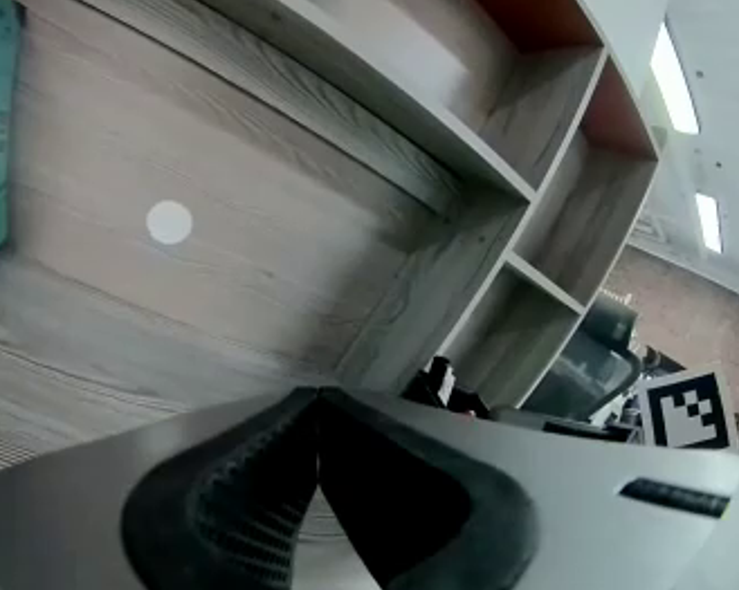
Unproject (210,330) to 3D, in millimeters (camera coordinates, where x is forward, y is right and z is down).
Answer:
(402, -199, 51)

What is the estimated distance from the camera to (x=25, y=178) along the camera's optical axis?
22.6 centimetres

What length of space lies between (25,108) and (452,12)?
502 mm

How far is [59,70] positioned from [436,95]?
0.427 metres

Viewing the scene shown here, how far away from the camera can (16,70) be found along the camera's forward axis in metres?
0.171

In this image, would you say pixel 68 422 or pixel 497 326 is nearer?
pixel 68 422

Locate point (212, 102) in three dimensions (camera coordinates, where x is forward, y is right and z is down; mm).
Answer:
(276, -154, -190)

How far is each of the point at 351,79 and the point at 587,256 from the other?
0.473m

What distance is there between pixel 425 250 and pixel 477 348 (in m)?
0.274

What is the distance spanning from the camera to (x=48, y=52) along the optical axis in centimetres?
17.9

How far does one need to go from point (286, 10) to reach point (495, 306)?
1.840ft

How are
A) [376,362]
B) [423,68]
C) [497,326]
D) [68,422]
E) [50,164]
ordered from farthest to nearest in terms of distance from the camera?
[497,326]
[376,362]
[423,68]
[50,164]
[68,422]

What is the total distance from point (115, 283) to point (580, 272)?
0.664 m

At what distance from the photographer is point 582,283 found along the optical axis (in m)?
0.519

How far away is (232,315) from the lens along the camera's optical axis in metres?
0.405

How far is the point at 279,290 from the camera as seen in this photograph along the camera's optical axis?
41.7 cm

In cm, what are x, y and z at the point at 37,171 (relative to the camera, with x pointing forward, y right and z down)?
(22.9, -33.6, -11.2)

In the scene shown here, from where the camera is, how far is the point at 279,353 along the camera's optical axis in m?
0.462

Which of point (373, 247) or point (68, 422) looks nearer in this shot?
point (68, 422)

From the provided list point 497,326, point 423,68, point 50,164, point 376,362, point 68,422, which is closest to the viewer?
point 68,422

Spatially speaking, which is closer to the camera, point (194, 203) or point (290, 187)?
point (194, 203)

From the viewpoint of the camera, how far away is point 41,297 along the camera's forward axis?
24.5cm

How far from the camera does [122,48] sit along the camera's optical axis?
0.211 meters
